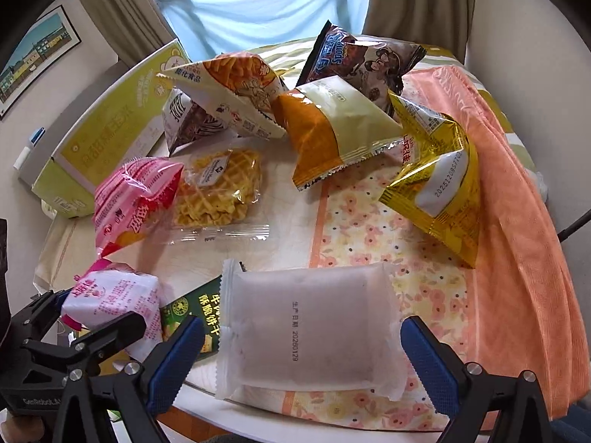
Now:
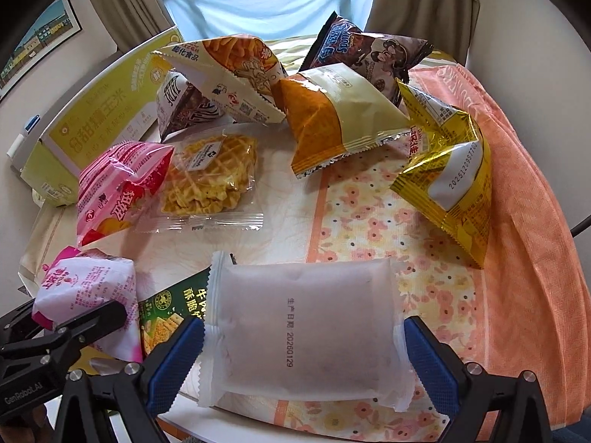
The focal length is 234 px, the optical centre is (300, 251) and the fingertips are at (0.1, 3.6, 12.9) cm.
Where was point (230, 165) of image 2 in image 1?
[237, 180]
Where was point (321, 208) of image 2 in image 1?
[321, 216]
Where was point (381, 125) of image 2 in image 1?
[375, 135]
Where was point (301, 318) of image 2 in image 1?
[305, 318]
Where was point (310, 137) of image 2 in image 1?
[309, 151]
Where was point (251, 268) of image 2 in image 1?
[259, 275]
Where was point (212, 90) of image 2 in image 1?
[216, 109]
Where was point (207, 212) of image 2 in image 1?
[218, 224]
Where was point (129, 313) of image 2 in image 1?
[152, 324]
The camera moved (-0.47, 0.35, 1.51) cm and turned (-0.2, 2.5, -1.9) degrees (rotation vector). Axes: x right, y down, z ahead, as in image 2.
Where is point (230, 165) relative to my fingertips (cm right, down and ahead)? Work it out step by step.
In image 1: (237, 180)
Lens distortion: too large to triangulate
Depth ≈ 15.1 cm
Right of the camera ≈ -4.9 cm
Down from the camera ≈ -6.0 cm
From the fingertips = (right, down, depth) − fingertips = (-4.9, -6.0, 15.1) − (0.1, 3.6, 12.9) = (-5.0, -9.6, 2.2) cm
Would the fingertips close on that exact spot? no
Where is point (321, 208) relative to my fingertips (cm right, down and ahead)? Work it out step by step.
In image 1: (321, 216)
Lens distortion: small
Corrected for the turn = (321, 216) rotated by (0.2, -2.5, 1.9) degrees = (312, 216)
Parallax in x = 312 − 321 = -9 px, too small to triangulate
Depth ≈ 15.0 cm
Right of the camera = (x − centre x) × depth / focal length = (321 − 300) × 15.0 / 234 = 1.3 cm
Down from the camera = (y − centre y) × depth / focal length = (208 − 251) × 15.0 / 234 = -2.8 cm
From the fingertips = (right, down, depth) − fingertips = (1.3, -2.8, 15.0) − (0.1, 3.6, 12.9) = (1.2, -6.4, 2.1) cm
Would the fingertips close on that exact spot? no
